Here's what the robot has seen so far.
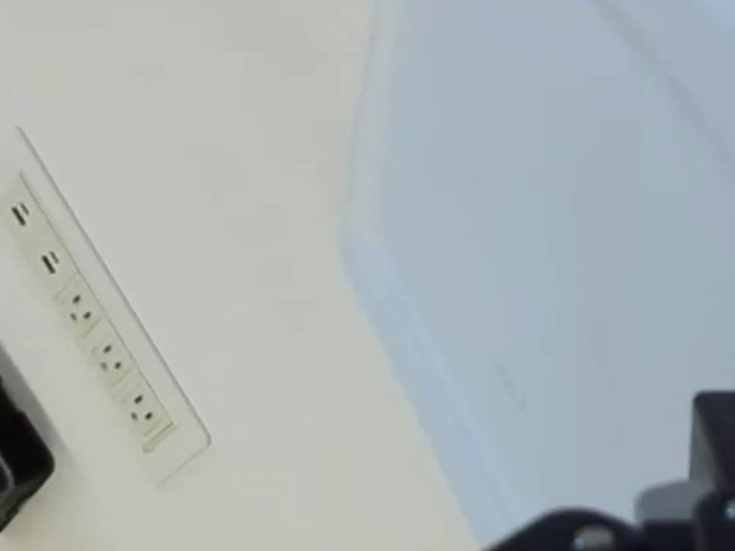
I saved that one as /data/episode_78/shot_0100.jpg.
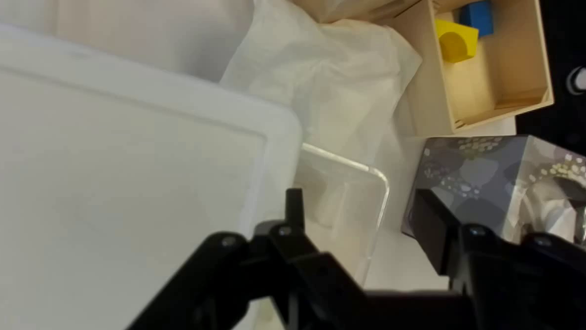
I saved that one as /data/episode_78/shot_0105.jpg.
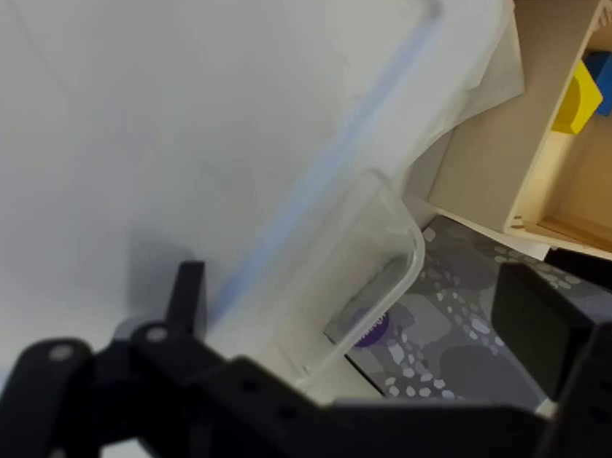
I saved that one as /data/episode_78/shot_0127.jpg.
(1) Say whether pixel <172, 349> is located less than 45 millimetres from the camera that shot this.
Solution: no
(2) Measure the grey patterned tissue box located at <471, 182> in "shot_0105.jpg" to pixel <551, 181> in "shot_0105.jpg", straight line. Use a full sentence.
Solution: The distance from the grey patterned tissue box located at <471, 182> in "shot_0105.jpg" to pixel <551, 181> in "shot_0105.jpg" is 60 millimetres.
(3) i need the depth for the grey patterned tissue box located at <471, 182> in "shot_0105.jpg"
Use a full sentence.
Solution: From where the picture was taken, the grey patterned tissue box located at <471, 182> in "shot_0105.jpg" is about 335 millimetres away.
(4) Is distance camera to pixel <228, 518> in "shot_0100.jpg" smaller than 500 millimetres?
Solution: no
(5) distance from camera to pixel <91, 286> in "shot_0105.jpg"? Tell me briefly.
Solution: Measured from the camera, pixel <91, 286> in "shot_0105.jpg" is 168 millimetres away.
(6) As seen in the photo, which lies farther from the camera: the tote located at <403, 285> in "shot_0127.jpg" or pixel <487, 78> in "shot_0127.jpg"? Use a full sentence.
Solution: Between pixel <487, 78> in "shot_0127.jpg" and the tote located at <403, 285> in "shot_0127.jpg", the one that lies farther from the camera is pixel <487, 78> in "shot_0127.jpg".
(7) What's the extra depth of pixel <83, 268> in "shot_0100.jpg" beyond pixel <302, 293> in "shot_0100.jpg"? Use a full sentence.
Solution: The depth gap between pixel <302, 293> in "shot_0100.jpg" and the farther pixel <83, 268> in "shot_0100.jpg" is 120 millimetres.
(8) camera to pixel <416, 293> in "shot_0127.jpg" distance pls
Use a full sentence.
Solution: Relative to the camera, pixel <416, 293> in "shot_0127.jpg" sits at a depth of 336 millimetres.
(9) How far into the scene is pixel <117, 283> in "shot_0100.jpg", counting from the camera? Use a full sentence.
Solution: Along the camera's viewing axis, pixel <117, 283> in "shot_0100.jpg" is 716 millimetres out.
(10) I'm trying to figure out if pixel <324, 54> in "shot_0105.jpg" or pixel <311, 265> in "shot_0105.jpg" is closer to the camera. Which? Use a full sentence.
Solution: The nearer to the camera, of pixel <324, 54> in "shot_0105.jpg" and pixel <311, 265> in "shot_0105.jpg", is pixel <311, 265> in "shot_0105.jpg".
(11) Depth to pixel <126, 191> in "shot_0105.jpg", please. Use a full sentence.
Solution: The distance between the lens and pixel <126, 191> in "shot_0105.jpg" is 170 millimetres.
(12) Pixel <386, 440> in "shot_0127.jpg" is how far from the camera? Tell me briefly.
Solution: Pixel <386, 440> in "shot_0127.jpg" lies at roughly 88 millimetres from the camera.
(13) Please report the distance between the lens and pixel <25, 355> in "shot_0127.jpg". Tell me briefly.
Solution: From the lens, pixel <25, 355> in "shot_0127.jpg" is about 100 millimetres away.
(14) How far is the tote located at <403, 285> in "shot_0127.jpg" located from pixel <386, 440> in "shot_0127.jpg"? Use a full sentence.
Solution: The actual distance between the tote located at <403, 285> in "shot_0127.jpg" and pixel <386, 440> in "shot_0127.jpg" is close to 129 millimetres.
